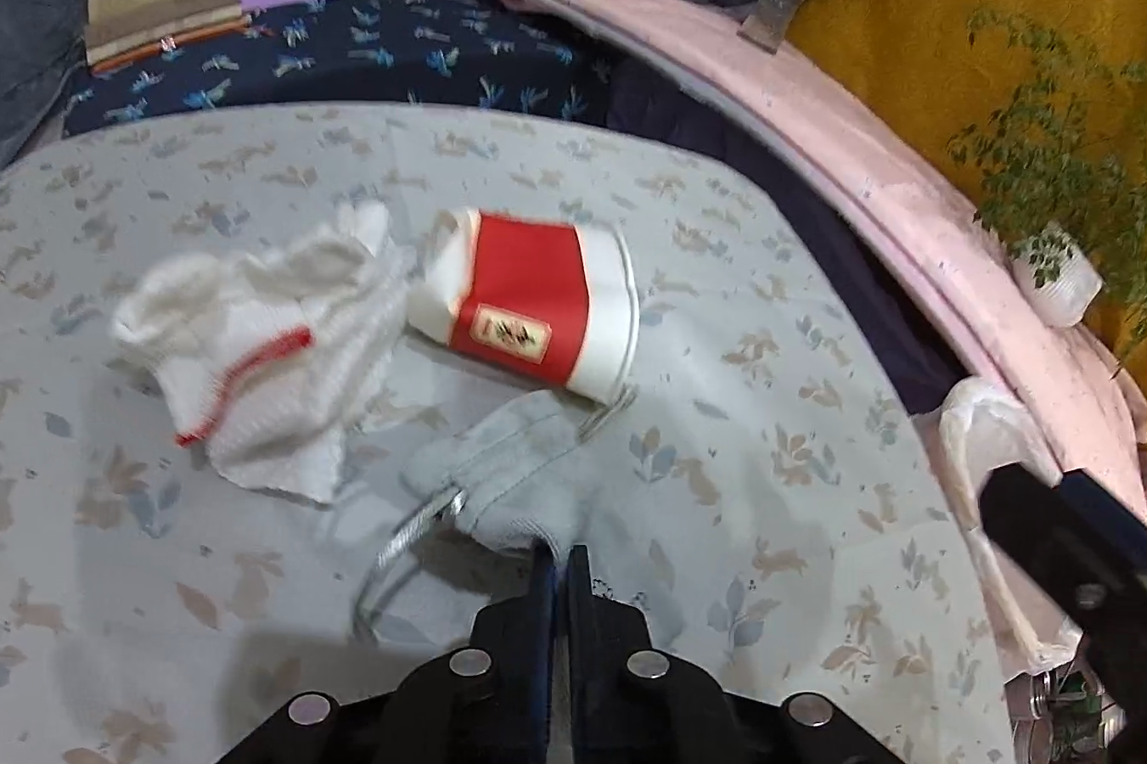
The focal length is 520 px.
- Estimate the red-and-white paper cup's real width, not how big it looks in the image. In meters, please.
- 0.085 m
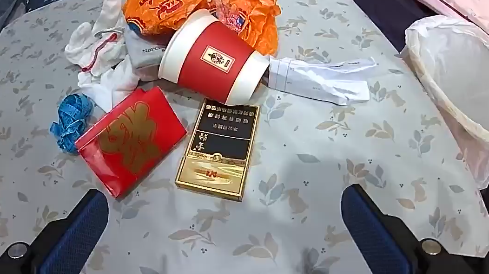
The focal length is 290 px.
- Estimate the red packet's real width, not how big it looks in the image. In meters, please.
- 0.064 m
